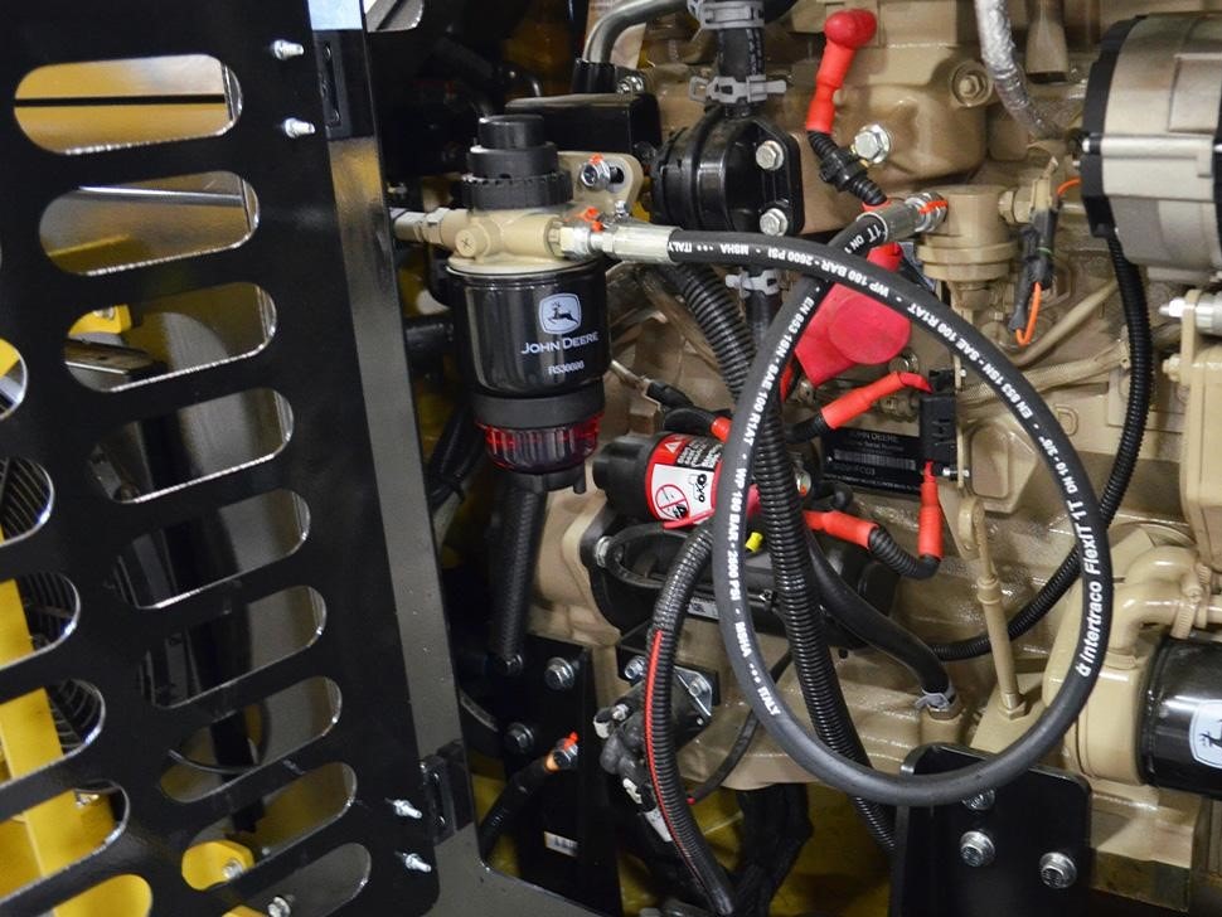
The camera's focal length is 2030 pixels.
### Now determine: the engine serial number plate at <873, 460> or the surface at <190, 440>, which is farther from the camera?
The engine serial number plate at <873, 460>

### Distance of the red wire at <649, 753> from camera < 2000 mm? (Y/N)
Y

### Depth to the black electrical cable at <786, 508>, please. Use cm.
124 cm

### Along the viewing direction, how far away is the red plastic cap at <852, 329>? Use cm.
128 cm

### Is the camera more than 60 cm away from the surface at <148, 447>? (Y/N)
Y

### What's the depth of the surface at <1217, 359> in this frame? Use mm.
1135 mm

